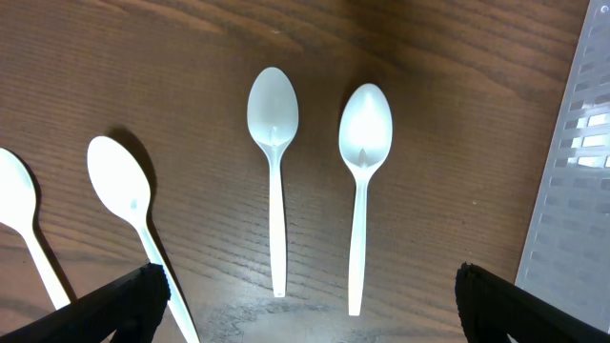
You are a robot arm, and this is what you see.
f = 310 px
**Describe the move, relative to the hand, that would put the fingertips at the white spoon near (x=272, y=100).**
Left by 0.025 m, then up by 0.020 m, then forward by 0.152 m.

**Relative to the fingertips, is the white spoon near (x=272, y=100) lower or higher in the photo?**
Higher.

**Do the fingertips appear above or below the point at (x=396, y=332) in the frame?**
Above.

